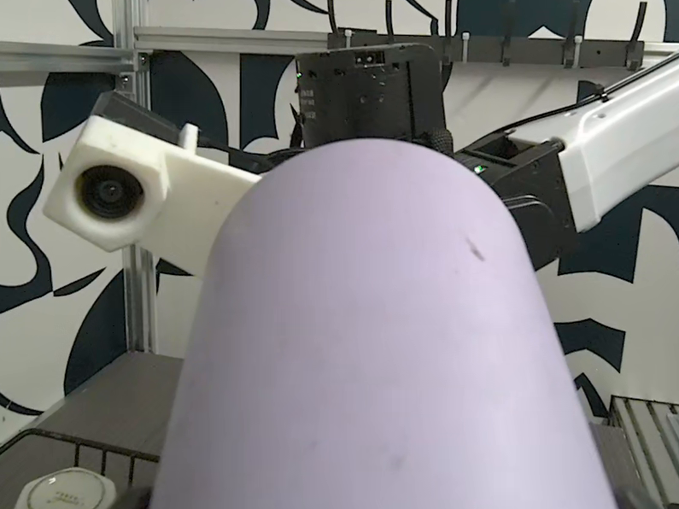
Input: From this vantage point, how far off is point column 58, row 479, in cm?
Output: about 42.7 cm
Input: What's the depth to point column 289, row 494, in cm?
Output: about 6.8 cm
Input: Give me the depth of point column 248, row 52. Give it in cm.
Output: about 80.0 cm
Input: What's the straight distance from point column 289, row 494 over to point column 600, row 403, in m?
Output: about 0.845 m
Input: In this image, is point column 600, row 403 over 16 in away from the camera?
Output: yes
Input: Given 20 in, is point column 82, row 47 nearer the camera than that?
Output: no
